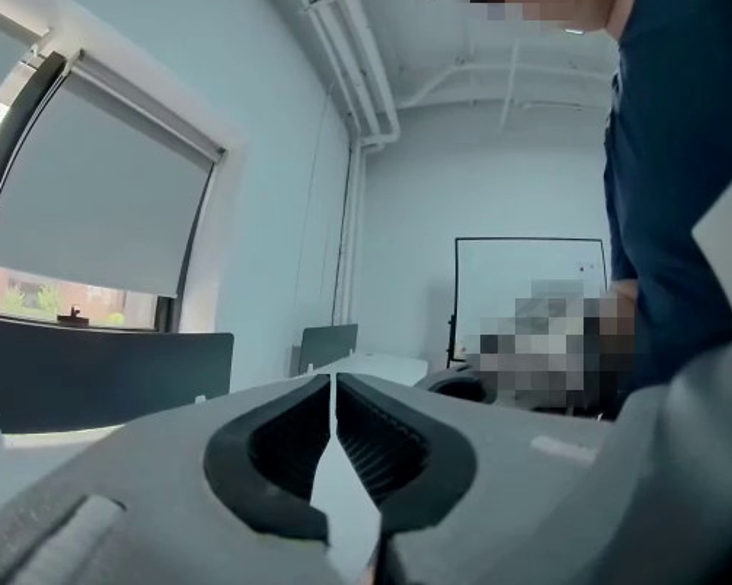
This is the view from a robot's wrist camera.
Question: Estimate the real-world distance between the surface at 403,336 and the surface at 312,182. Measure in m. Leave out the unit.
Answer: 1.39

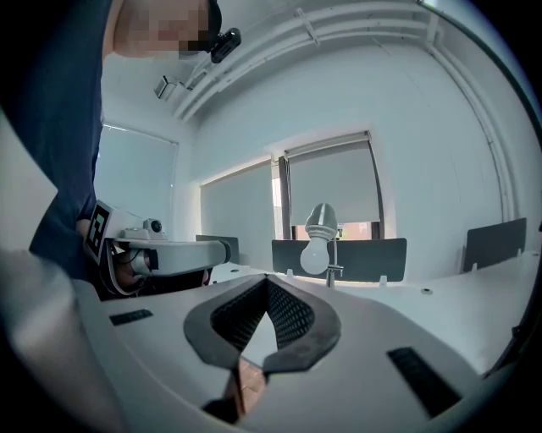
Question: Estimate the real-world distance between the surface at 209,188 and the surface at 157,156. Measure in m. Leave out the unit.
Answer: 0.90

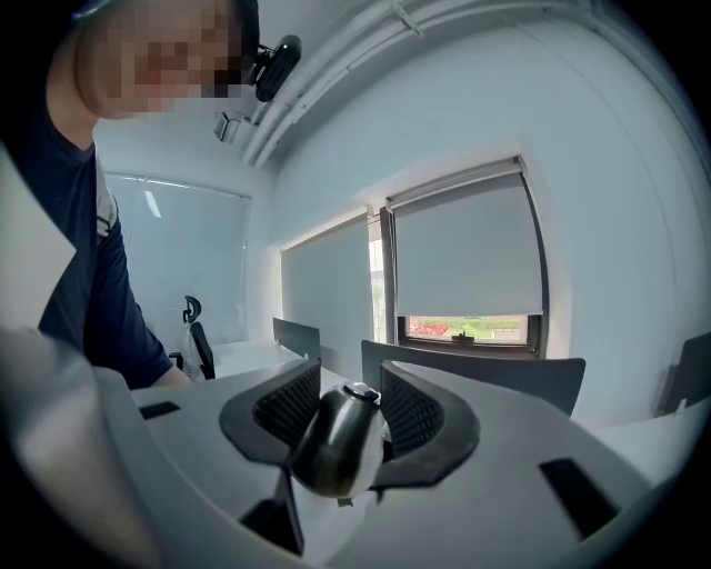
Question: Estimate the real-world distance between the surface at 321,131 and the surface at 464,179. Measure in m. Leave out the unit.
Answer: 1.36

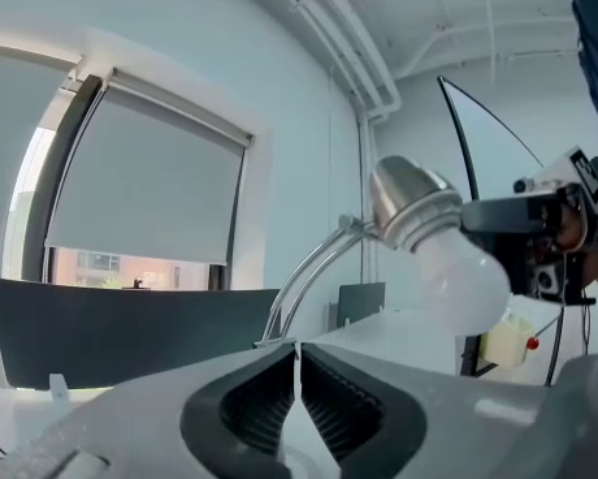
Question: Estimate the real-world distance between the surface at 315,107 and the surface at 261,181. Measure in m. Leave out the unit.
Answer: 0.80

